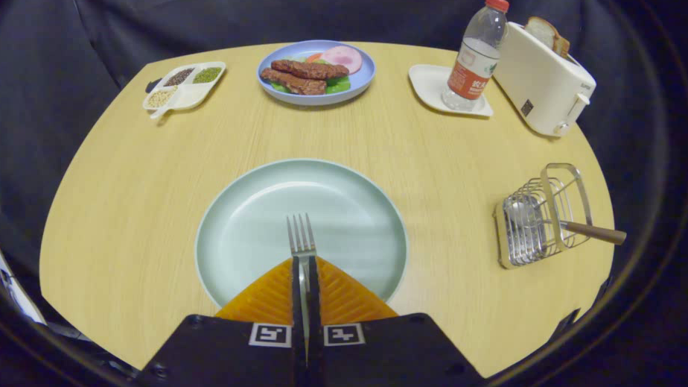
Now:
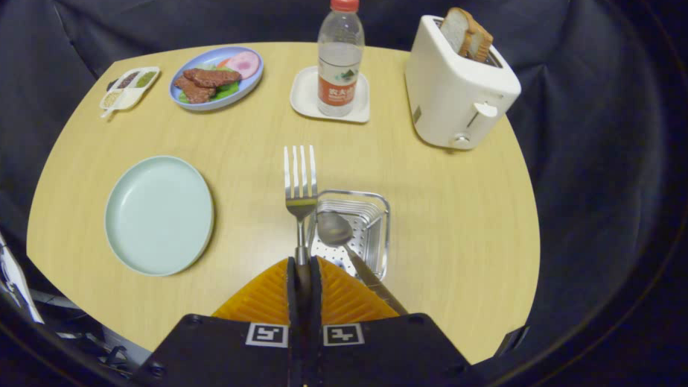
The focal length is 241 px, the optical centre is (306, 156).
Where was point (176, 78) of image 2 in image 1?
[263, 70]
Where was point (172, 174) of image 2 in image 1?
[308, 183]
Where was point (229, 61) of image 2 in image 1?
[323, 55]
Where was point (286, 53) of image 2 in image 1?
[375, 51]
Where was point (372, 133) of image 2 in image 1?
[498, 127]
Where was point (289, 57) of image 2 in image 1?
[382, 54]
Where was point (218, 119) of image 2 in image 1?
[340, 115]
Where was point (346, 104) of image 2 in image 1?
[476, 98]
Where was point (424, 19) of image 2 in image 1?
[511, 24]
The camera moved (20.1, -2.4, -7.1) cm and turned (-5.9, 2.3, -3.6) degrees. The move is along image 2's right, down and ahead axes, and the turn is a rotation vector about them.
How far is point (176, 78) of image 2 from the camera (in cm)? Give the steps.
Match in image 1: (263, 70)
Lens distortion: too large to triangulate
Depth by eye ≈ 44.4 cm
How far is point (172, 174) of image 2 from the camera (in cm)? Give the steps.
Match in image 1: (308, 183)
Lens distortion: too large to triangulate
Depth by eye ≈ 33.5 cm
